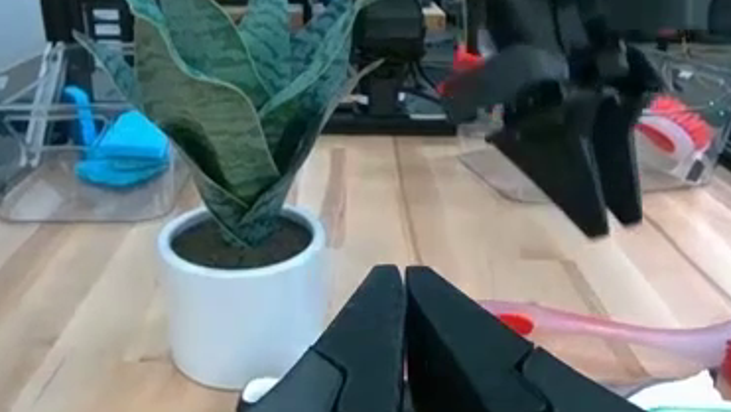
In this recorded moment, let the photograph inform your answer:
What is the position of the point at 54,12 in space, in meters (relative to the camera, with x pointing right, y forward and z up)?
(-0.345, 0.697, 0.214)

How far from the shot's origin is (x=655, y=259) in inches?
19.65

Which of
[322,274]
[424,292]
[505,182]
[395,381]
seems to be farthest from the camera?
[505,182]

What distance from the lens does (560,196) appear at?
1.118ft

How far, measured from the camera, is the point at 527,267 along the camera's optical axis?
1.599ft

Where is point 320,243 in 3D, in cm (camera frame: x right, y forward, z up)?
(-2.6, 35.9, -2.1)

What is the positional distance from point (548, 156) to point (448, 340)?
27.5cm

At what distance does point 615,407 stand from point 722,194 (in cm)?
64.1

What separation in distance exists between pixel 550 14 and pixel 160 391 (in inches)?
11.27

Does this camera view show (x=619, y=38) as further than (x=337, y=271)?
No

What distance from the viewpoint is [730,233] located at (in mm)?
539

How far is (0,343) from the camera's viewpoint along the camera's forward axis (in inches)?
15.35

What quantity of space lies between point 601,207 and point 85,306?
33.0 centimetres

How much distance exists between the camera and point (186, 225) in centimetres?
37.5

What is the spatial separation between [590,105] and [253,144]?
0.562ft

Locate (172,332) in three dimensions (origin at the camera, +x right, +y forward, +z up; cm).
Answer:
(-11.0, 36.5, -7.2)

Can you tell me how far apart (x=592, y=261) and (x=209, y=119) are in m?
0.333

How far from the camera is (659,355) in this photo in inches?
15.34

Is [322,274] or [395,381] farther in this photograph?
[322,274]

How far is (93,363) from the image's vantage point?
0.375m

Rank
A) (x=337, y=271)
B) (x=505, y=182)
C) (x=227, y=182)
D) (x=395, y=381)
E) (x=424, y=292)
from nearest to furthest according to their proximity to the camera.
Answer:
(x=395, y=381)
(x=424, y=292)
(x=227, y=182)
(x=337, y=271)
(x=505, y=182)

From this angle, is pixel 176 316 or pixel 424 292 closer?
pixel 424 292

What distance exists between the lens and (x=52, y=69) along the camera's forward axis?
696mm
